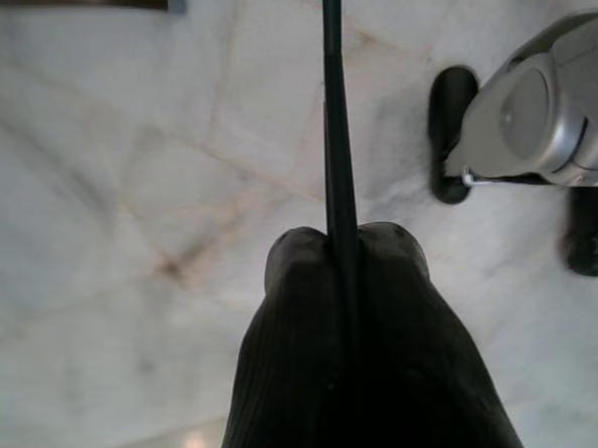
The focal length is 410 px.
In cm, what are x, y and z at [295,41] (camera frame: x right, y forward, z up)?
(-0.4, 58.6, 26.4)

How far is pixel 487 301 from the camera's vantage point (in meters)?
0.65

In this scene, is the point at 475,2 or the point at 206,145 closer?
the point at 475,2

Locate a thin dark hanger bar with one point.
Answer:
(334, 108)

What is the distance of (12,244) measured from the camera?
0.84 m

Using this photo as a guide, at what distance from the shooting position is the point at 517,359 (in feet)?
2.18

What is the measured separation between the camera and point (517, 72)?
11.31 inches

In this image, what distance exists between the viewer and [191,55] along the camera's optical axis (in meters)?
0.62

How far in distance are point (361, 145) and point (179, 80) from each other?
297mm

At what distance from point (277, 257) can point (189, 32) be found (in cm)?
62.2

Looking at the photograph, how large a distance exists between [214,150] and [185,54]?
0.15 meters

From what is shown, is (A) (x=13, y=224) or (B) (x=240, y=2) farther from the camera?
(A) (x=13, y=224)

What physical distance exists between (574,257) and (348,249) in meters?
0.67

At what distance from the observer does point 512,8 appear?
0.53 meters

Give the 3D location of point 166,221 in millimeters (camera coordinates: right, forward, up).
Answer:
(-224, 698, 4)

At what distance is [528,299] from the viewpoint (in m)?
0.64

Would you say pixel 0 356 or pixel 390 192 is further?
pixel 0 356

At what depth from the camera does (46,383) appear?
0.88 meters
